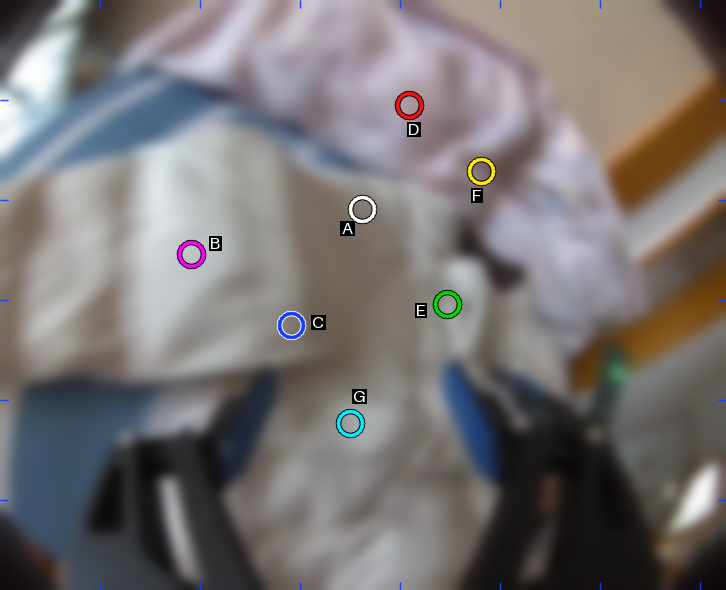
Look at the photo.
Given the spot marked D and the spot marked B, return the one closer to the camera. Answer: spot marked B
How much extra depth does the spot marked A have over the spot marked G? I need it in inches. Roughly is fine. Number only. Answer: 4
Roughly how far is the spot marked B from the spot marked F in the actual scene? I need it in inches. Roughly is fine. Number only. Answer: 14
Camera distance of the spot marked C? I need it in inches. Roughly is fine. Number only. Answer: 6
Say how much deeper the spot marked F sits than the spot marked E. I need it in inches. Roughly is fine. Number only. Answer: 2
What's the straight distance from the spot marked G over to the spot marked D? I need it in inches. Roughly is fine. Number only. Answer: 13
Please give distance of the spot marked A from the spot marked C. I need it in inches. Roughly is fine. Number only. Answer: 6
